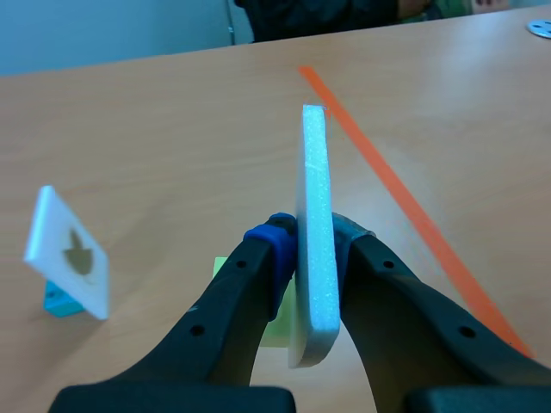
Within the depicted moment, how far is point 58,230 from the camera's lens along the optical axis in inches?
8.75

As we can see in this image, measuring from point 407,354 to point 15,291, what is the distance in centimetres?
31.4

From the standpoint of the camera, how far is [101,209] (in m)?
0.321

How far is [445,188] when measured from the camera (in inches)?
13.29

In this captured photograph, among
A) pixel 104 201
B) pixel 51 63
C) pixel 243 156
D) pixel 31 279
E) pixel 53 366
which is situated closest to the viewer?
pixel 53 366

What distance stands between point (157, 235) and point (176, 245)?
0.021 meters

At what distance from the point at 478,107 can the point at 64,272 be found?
0.465m

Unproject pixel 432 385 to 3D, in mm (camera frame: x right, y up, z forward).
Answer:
(31, -34, 67)

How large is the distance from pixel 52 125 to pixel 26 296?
0.739ft

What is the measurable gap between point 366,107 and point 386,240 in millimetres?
194

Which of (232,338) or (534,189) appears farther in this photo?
(534,189)

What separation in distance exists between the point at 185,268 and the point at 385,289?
0.744ft

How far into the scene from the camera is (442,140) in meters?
0.379

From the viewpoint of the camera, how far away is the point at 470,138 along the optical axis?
38.1 cm

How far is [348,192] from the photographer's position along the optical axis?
0.335 meters

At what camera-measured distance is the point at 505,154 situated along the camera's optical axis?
0.366 meters

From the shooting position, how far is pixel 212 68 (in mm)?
474

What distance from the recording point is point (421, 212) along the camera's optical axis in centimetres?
32.0

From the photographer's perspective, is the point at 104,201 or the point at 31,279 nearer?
the point at 31,279

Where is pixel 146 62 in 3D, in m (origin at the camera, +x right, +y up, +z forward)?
(-0.189, 0.217, 0.483)

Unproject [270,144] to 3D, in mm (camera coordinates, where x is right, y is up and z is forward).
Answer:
(-9, 76, 376)

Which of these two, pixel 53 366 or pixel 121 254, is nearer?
pixel 53 366

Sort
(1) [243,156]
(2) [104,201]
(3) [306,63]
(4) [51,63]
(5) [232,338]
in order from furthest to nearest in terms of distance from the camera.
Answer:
(4) [51,63]
(3) [306,63]
(1) [243,156]
(2) [104,201]
(5) [232,338]
